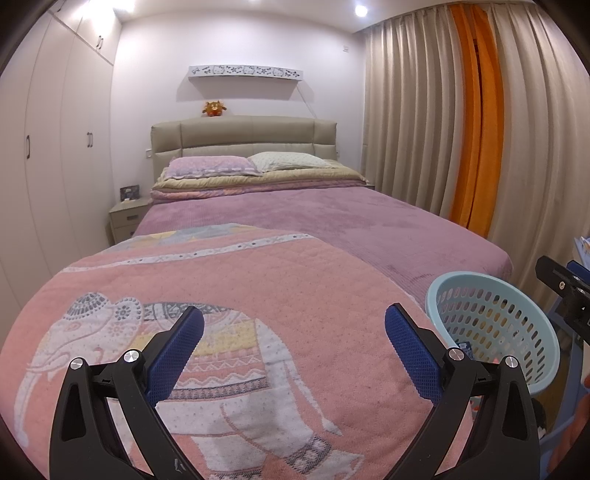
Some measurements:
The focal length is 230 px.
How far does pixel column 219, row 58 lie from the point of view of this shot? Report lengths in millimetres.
Estimated at 1598 mm.
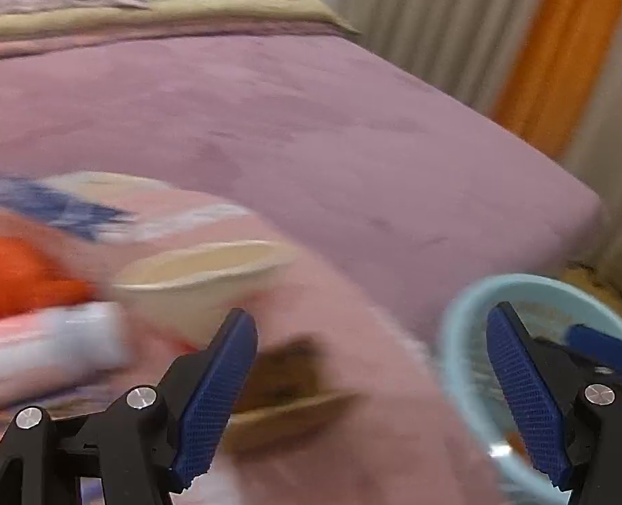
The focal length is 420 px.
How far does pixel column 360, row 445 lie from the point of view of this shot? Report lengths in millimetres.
Estimated at 231 mm.
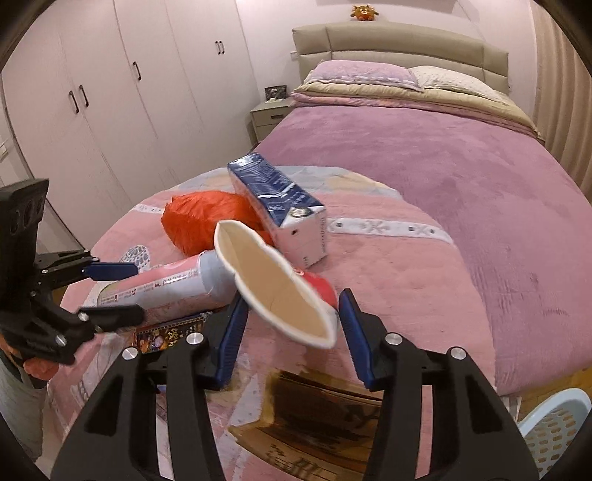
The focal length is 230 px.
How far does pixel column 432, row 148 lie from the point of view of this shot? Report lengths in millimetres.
Estimated at 684 mm.
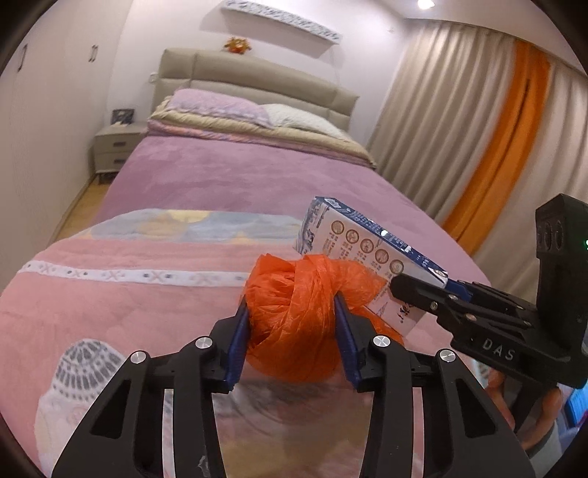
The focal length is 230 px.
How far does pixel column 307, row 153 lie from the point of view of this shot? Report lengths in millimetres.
Estimated at 1485 mm.
